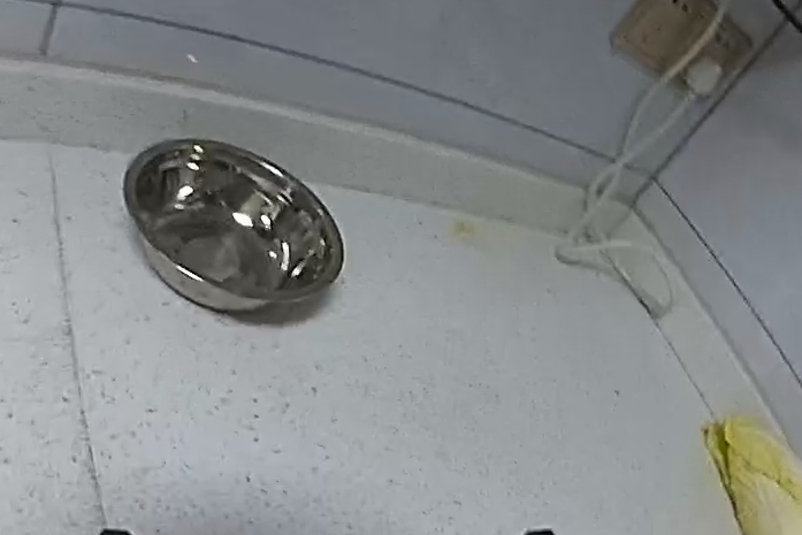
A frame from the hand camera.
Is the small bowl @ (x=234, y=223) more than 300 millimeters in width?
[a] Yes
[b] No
b
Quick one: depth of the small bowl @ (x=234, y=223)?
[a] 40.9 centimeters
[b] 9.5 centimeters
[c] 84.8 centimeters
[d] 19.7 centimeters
a
